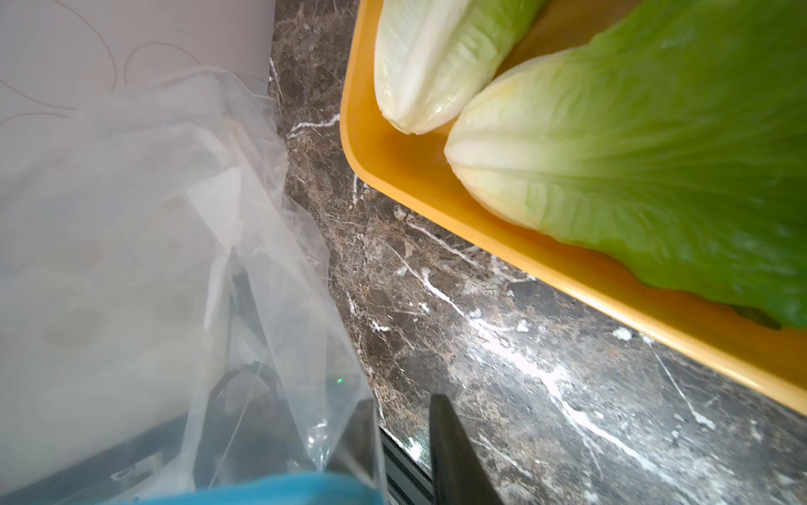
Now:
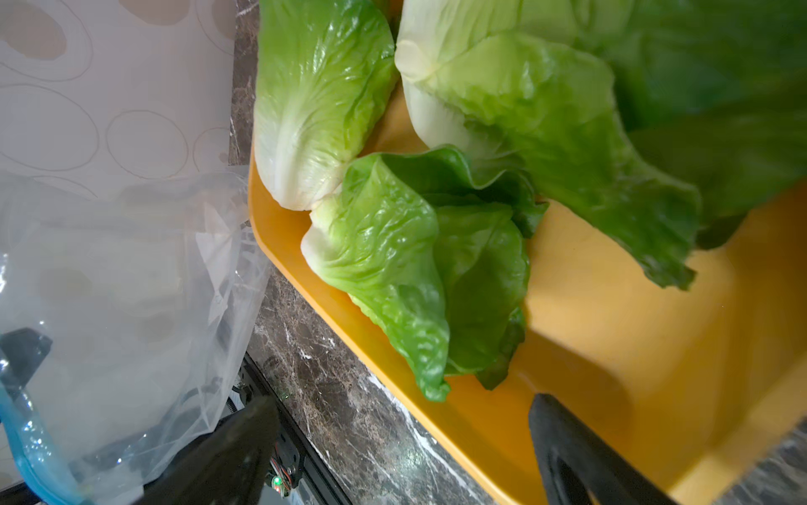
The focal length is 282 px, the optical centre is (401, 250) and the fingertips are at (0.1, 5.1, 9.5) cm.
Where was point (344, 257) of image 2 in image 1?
[629, 124]
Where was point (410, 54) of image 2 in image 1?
out of view
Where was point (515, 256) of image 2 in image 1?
out of view
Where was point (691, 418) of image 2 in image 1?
out of view
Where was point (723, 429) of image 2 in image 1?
out of view
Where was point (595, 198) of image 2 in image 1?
out of view
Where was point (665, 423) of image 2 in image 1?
out of view
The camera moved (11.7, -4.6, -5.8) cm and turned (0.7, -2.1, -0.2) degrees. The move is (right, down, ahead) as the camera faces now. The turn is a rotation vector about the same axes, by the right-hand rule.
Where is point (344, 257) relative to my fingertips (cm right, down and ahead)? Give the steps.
In image 1: (629, 124)
Lens distortion: small
Corrected for the turn = (629, 124) rotated by (-0.7, 2.1, 0.2) degrees = (646, 125)
Parallax in x = 646 - 344 = 302 px
Pixels from centre = 646 - 401 = 245 px
Depth = (focal length · move right - pixels from centre · move ahead) / parallax = (282 · 11.7 - 245 · (-5.8)) / 302 = (3299.4 - (-1421)) / 302 = 4720.4 / 302 = 15.6 cm
Right of the camera = (x - centre x) · depth / focal length = (344 - 401) · 15.6 / 282 = -3.2 cm
Down from the camera = (y - centre y) · depth / focal length = (257 - 250) · 15.6 / 282 = 0.4 cm
From the fingertips = (right, down, depth) - fingertips = (-3.2, 0.4, 15.6) - (0.1, 5.1, 9.5) = (-3.3, -4.7, 6.1) cm
Would the fingertips close on that exact spot? no
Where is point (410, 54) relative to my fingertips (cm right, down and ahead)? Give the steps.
In image 1: out of view, so can't triangulate
Depth by eye ≈ 14.4 cm
Right of the camera ≈ 0.4 cm
Down from the camera ≈ -9.3 cm
From the fingertips = (right, down, depth) - fingertips = (0.4, -9.3, 14.4) - (0.1, 5.1, 9.5) = (0.3, -14.4, 4.9) cm
Would the fingertips close on that exact spot? no
